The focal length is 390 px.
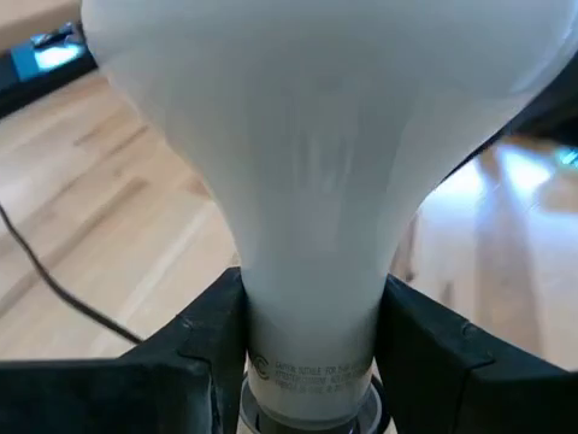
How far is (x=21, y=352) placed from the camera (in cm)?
22.9

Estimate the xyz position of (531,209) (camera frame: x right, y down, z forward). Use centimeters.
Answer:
(23.8, -0.8, 39.6)

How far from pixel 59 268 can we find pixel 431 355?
0.289 meters

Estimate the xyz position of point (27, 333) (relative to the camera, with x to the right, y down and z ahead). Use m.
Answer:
(-0.169, 0.075, 0.239)

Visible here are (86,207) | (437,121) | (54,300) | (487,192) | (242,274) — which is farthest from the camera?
(487,192)

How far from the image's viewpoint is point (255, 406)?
99 millimetres

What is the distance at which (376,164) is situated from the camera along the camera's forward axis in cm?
6.6

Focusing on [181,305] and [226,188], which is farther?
[181,305]

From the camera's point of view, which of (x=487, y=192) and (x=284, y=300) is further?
(x=487, y=192)

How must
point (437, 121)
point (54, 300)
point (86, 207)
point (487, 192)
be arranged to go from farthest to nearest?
1. point (487, 192)
2. point (86, 207)
3. point (54, 300)
4. point (437, 121)

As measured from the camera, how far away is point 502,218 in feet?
1.249

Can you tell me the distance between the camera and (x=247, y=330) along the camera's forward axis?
89 millimetres

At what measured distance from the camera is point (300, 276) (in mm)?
78

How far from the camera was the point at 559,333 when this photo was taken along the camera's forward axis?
0.285 m

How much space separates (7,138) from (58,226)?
0.161 m

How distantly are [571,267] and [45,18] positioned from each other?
2.101 ft

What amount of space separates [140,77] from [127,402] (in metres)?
0.050

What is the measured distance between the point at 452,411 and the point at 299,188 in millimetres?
43

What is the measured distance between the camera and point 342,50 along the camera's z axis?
0.055 meters

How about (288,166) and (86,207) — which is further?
(86,207)

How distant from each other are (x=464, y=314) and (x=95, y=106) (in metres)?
0.449

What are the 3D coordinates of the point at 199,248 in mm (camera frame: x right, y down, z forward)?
(-73, 26, 311)

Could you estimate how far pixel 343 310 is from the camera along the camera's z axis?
0.082m
